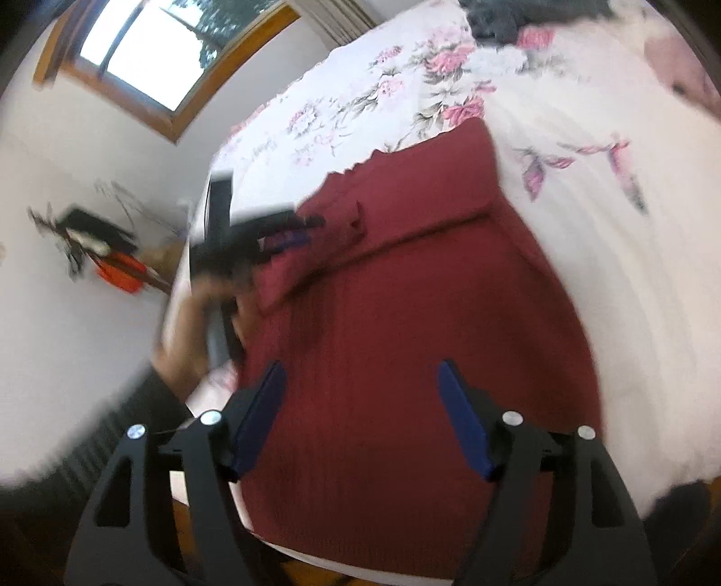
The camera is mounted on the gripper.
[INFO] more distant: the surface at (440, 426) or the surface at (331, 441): The surface at (331, 441).
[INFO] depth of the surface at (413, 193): 0.339 meters.
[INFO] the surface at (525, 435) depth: 0.062 meters.
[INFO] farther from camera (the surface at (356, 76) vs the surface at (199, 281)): The surface at (356, 76).
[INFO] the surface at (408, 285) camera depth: 0.296 meters.
